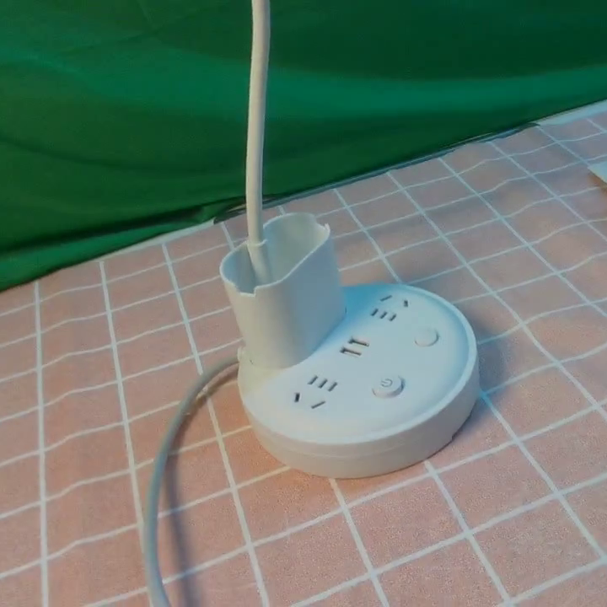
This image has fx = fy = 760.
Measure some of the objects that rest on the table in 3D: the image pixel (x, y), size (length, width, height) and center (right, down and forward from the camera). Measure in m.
- round white power strip: [393, 384], [0.132, 0.112, 0.034], [0.038, 0.046, 0.427] m

